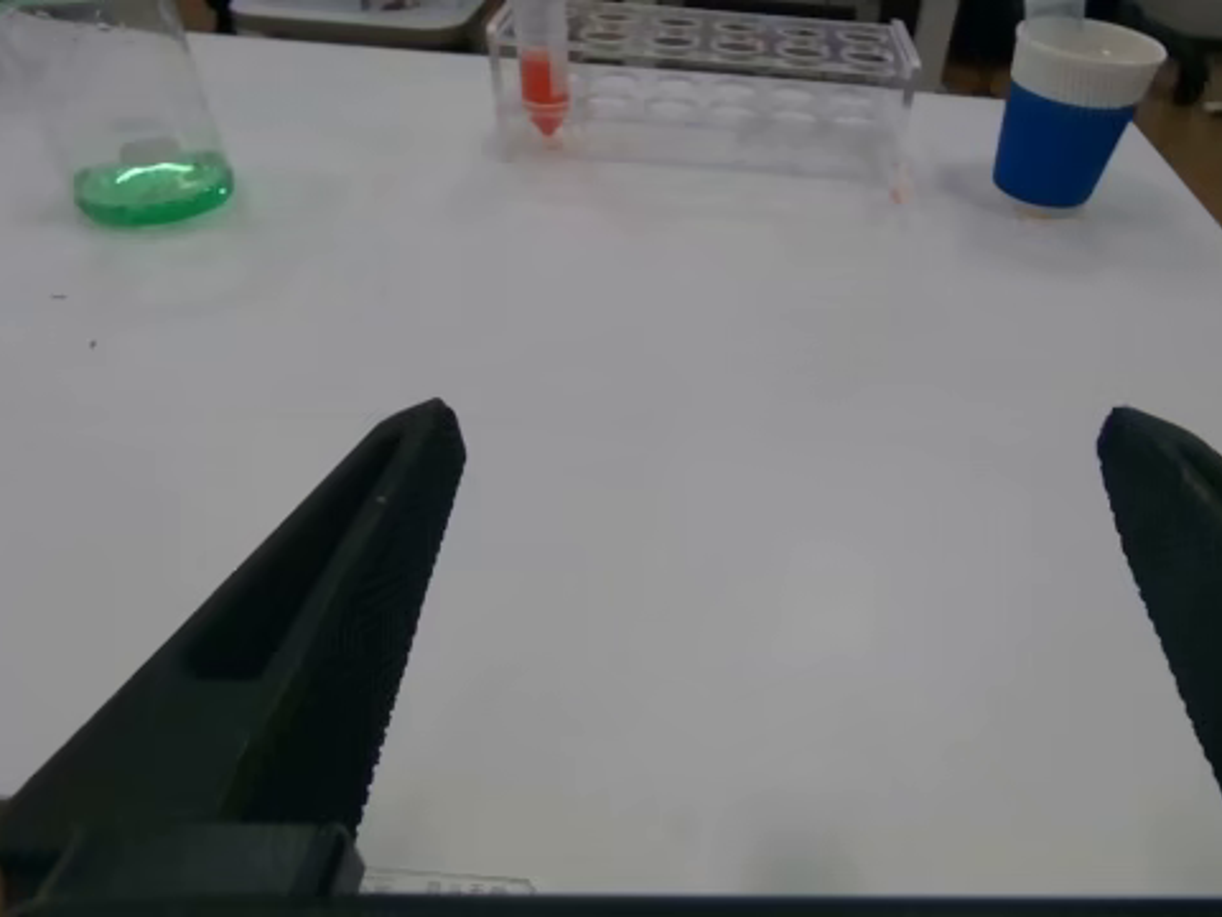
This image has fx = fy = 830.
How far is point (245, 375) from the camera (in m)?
0.339
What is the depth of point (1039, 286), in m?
0.431
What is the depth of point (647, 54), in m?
0.486
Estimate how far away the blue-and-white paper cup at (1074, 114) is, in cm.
43.2
